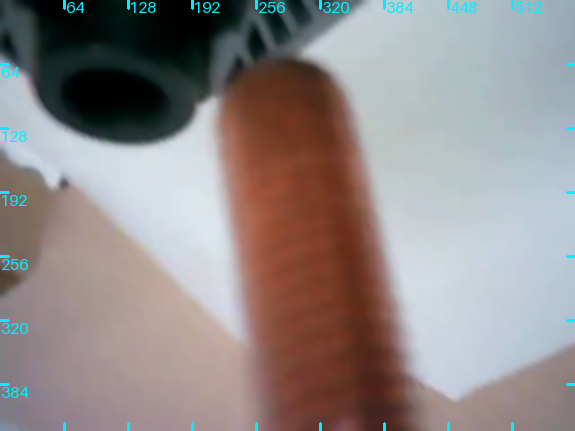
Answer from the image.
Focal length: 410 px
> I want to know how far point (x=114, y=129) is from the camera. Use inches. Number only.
3.0
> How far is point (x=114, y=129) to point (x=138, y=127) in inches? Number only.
0.2
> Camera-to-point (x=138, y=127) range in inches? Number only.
3.0
